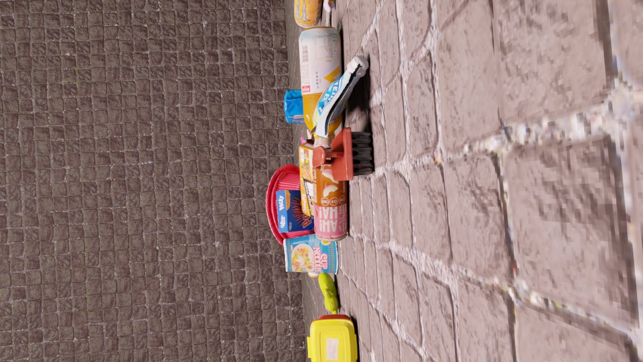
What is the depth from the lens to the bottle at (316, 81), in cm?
75.0
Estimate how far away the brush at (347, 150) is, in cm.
61.1
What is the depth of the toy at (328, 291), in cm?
99.3
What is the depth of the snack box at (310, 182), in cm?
88.7
